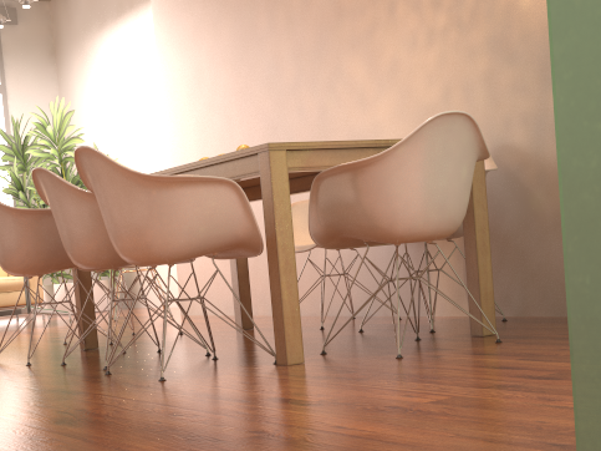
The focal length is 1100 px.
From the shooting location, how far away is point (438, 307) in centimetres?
594

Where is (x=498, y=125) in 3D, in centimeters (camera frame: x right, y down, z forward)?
(97, -48, 550)

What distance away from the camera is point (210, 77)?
7907mm

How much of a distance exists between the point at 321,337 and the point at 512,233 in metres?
1.08

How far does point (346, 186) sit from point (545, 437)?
2.04 meters

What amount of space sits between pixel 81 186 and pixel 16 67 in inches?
72.7

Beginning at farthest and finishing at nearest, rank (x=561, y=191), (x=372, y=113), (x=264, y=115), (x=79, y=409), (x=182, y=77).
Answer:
(x=182, y=77) → (x=264, y=115) → (x=372, y=113) → (x=79, y=409) → (x=561, y=191)

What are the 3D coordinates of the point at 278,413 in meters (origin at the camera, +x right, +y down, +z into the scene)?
(-0.06, 0.49, 2.82)

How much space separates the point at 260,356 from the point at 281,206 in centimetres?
74

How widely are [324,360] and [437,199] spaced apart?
0.72 meters

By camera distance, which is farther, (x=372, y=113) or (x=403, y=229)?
(x=372, y=113)

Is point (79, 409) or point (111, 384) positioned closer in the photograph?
point (79, 409)

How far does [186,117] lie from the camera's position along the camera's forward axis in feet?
27.1

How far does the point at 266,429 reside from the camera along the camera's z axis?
257 cm

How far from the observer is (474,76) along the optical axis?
5625 millimetres

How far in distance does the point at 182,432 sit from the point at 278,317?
4.71ft

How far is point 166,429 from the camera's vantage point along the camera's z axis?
270 centimetres

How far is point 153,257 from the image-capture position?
3990 millimetres

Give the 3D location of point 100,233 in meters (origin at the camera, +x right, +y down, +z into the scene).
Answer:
(-0.83, 0.03, 4.55)

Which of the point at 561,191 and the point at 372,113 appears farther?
the point at 372,113

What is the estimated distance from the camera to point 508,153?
17.9 ft

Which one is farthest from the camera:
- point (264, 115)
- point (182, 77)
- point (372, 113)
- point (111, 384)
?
point (182, 77)

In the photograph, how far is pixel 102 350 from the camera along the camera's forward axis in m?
5.54
